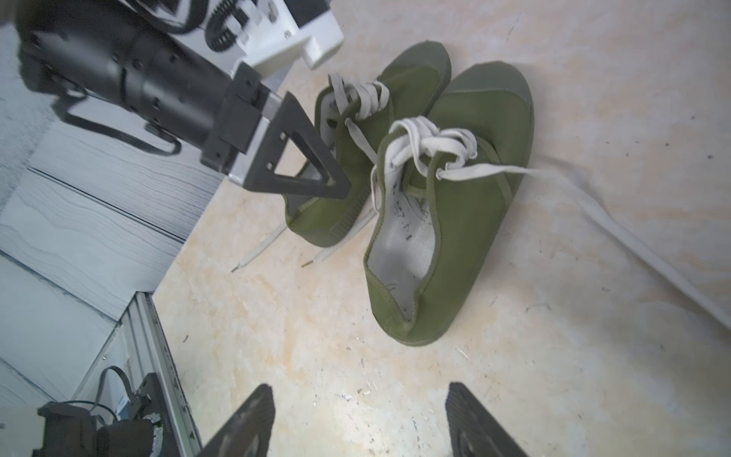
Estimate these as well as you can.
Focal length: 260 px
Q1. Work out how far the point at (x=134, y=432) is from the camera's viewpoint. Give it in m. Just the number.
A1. 0.33

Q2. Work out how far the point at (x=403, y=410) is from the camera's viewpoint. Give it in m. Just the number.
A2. 0.22

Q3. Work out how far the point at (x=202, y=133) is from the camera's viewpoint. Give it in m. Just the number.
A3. 0.17

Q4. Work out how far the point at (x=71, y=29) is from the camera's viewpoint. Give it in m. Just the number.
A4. 0.15

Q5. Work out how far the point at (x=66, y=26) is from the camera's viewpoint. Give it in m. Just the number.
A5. 0.15

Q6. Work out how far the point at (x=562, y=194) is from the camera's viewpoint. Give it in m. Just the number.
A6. 0.21

